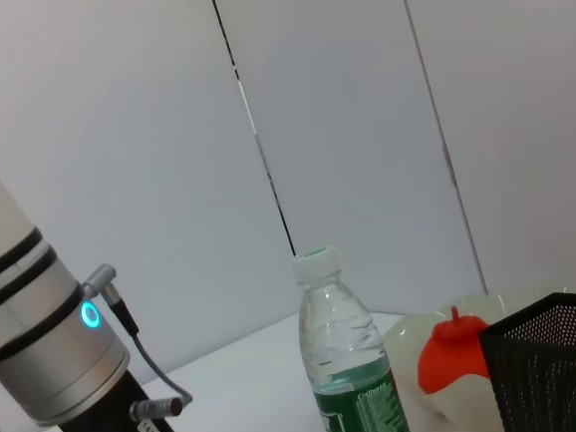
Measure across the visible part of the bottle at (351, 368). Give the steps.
Physical size ≈ 5.7 cm
Endpoints: (309, 381), (387, 358)
Apparent size = sqrt((387 - 309)^2 + (381 - 358)^2) = 81 px
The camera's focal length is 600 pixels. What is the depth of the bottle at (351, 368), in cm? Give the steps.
Depth = focal length * physical size / apparent size = 600 * 5.7 / 81 = 42.2 cm
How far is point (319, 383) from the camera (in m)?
0.428
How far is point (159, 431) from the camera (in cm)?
35.6
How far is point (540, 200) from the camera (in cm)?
58.0
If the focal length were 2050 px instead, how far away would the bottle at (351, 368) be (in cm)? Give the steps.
Depth = focal length * physical size / apparent size = 2050 * 5.7 / 81 = 144.3 cm
